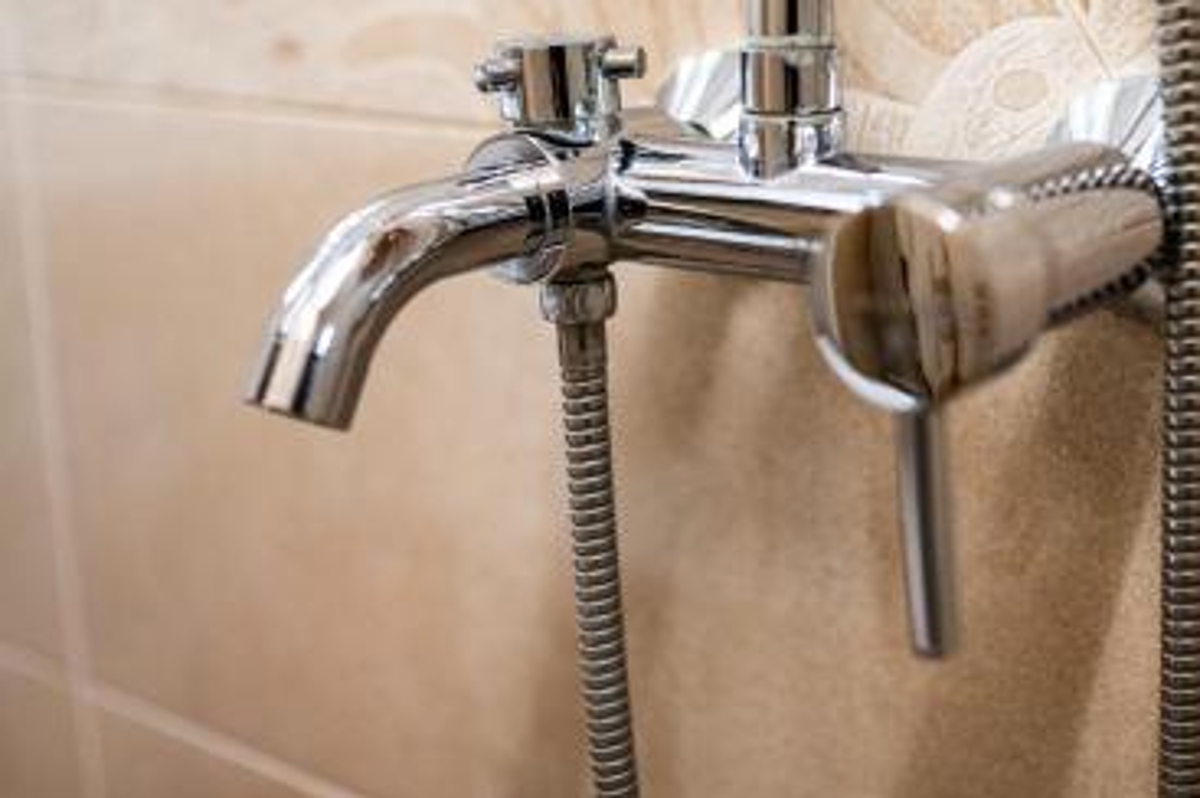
What distance is there between the curved faucet spout at pixel [394, 276] and the handle lever at pixel [923, 531], in centimetres?
About 15.7 cm
What distance is there between the surface at [665, 609] and the surface at [344, 348], in centimetres?
About 23.1 cm
What distance is there between the surface at [743, 459] and the surface at [335, 50], in centimetres?
About 21.0 cm
The curved faucet spout at pixel [394, 276] closer than the surface at [335, 50]? True or false?
True
How far back from the lens is the handle lever, in centimetres?
About 51.0 cm
Along the viewing direction, how far away is the surface at [344, 348], in centimetres?
About 56.3 cm
